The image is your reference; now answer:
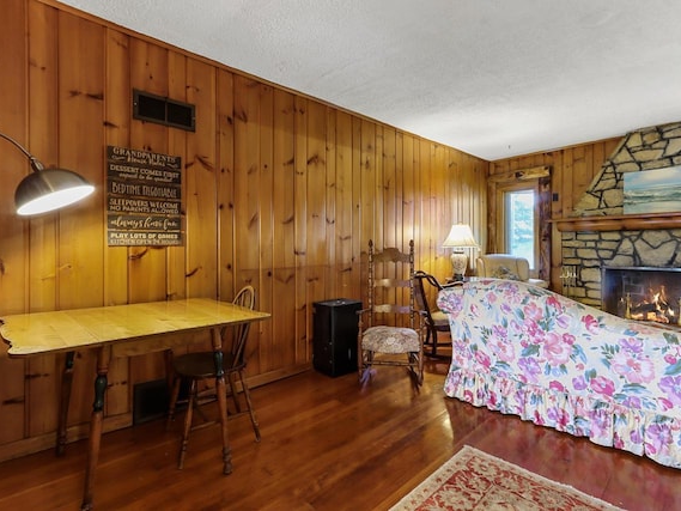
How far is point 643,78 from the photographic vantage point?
3100 mm

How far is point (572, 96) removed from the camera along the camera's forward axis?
3.45m

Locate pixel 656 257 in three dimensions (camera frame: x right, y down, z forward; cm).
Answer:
(377, 3, 442)

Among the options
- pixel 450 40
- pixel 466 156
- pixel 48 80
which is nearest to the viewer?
pixel 48 80

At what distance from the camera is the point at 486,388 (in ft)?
8.52

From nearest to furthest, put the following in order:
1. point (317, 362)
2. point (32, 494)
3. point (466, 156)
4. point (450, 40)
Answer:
1. point (32, 494)
2. point (450, 40)
3. point (317, 362)
4. point (466, 156)

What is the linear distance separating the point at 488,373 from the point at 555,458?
0.65 m

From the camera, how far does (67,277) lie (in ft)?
7.13

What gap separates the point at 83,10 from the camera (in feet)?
7.11

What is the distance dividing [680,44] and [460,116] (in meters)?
1.77

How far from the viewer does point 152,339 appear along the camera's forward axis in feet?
5.38

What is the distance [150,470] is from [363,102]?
130 inches

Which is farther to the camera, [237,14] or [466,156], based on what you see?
[466,156]

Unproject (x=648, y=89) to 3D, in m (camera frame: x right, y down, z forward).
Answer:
(2.76, -1.49, 3.32)

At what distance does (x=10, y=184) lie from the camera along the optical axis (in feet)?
6.56

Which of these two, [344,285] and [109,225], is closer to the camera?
[109,225]

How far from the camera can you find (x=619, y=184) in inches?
183

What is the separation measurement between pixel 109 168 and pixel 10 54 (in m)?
0.72

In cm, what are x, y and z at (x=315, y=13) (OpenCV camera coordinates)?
(-15, -143, 218)

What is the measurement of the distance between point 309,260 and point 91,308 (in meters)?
1.75

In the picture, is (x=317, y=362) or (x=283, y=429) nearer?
(x=283, y=429)

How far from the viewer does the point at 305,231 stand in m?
3.40

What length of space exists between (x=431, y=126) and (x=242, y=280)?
111 inches
